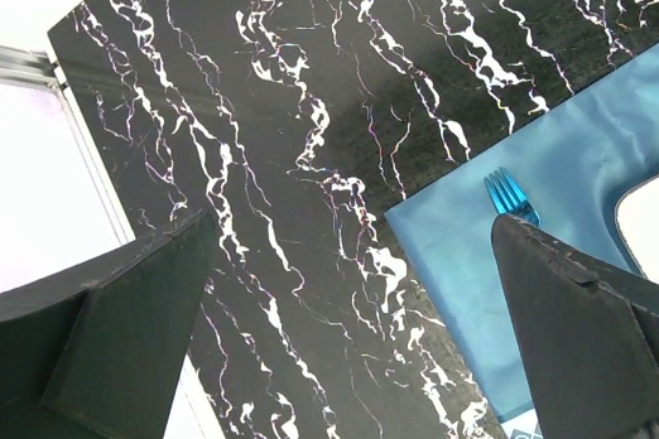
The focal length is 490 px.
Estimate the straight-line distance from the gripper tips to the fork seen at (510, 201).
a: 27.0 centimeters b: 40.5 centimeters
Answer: a
